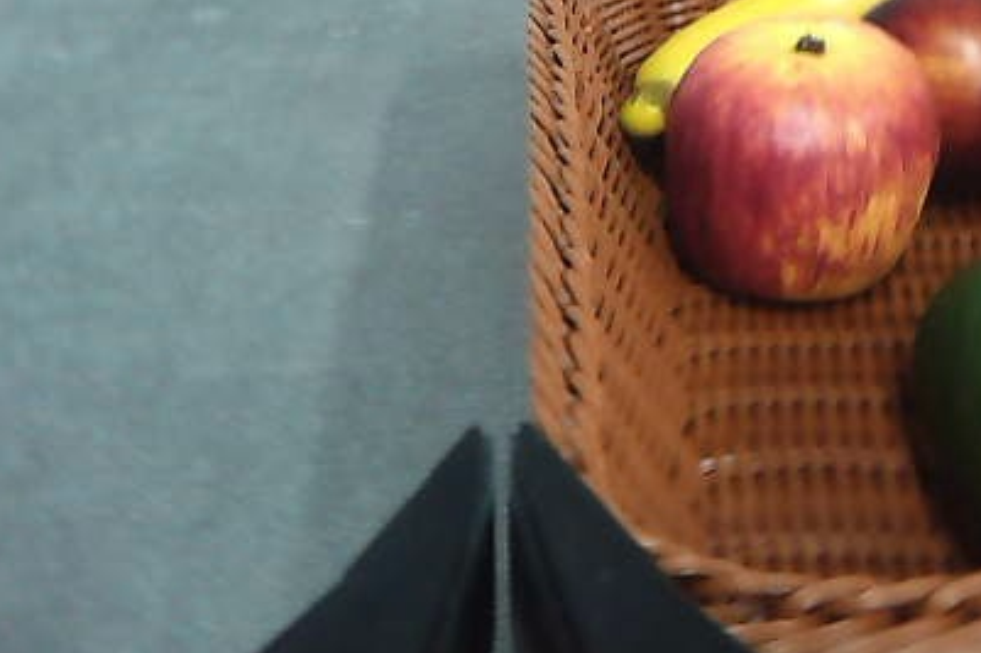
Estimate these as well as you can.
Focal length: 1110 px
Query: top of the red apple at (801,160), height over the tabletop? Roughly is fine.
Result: 7 cm
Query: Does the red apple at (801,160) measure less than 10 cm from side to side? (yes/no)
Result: yes
